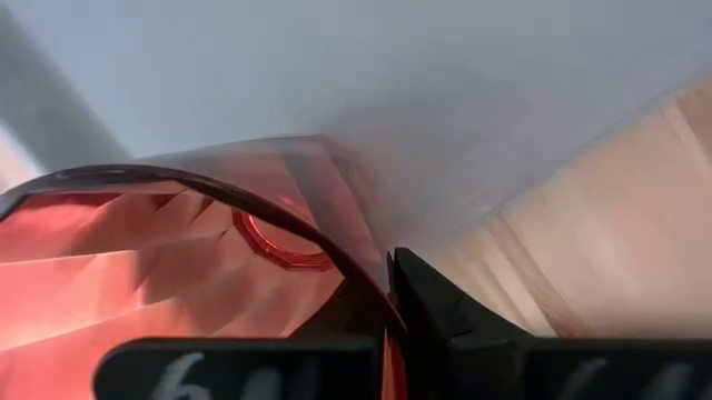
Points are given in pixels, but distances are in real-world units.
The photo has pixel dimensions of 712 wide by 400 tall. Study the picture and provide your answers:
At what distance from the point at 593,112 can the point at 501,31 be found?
5.5 centimetres

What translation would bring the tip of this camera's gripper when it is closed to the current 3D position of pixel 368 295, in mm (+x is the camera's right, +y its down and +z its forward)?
(-8, 0, -37)

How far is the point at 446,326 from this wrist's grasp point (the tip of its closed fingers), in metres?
0.05

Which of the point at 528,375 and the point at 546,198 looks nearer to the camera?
the point at 528,375

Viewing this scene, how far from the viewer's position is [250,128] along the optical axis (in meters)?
0.19

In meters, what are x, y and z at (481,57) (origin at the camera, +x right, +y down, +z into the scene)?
(0.056, -0.067, 0.164)

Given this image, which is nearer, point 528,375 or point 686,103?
point 528,375

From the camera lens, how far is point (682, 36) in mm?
147

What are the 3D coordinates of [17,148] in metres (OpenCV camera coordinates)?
(-0.180, -0.029, 0.188)

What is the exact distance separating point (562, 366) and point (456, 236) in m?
0.15

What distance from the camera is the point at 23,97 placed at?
0.20m

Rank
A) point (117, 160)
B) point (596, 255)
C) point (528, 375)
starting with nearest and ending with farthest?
point (528, 375) → point (596, 255) → point (117, 160)

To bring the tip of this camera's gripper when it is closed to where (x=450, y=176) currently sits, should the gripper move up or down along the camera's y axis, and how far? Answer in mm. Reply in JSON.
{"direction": "up", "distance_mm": 32}

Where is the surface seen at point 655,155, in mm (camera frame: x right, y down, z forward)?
(138, -22, 165)

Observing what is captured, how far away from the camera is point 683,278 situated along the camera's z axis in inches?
6.96

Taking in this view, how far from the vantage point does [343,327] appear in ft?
0.20

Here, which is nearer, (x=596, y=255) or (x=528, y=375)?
(x=528, y=375)

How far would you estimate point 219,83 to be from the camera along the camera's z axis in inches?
7.43

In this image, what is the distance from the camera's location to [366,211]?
19.3 cm

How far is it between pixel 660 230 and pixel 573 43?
0.327ft

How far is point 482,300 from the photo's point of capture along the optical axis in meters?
0.19

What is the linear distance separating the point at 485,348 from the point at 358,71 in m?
0.15

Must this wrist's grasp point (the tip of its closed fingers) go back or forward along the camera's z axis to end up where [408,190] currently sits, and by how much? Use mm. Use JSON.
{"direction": "forward", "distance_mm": 76}

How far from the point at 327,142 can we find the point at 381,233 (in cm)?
5.6

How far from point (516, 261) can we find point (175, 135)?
0.20m

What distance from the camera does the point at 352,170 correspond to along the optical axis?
18.9 cm

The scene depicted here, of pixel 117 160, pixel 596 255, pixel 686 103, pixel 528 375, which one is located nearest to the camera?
pixel 528 375
